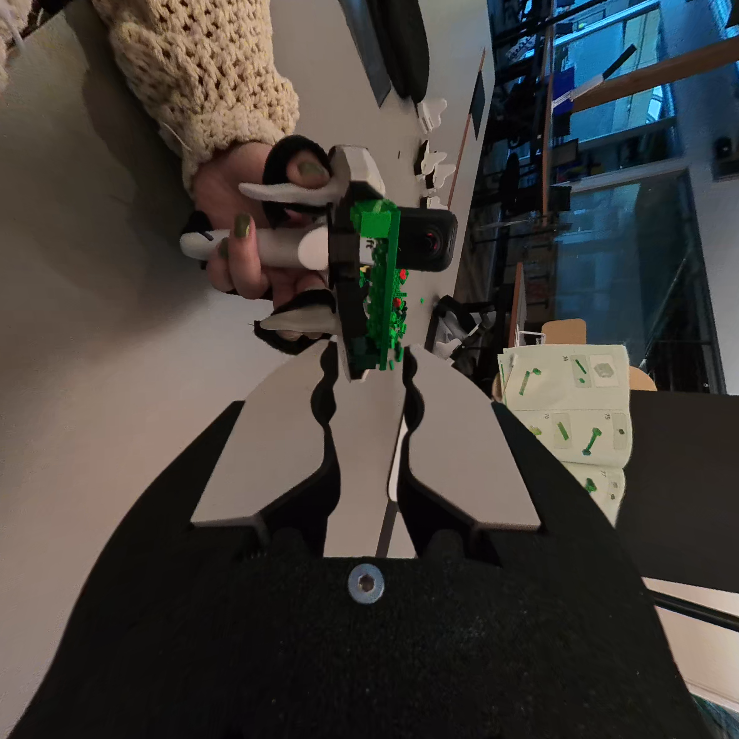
Between the spot at (177, 654) and the spot at (437, 366), the nearer to the camera turns out to be the spot at (177, 654).
The range from the camera to the spot at (343, 288) is 18.9 centimeters.
Along the optical axis, the spot at (714, 166) is offset behind the spot at (716, 417) by 357.5 centimeters.
How much farther the spot at (667, 570) is than the spot at (336, 166) from the camera: 32.6 centimeters.
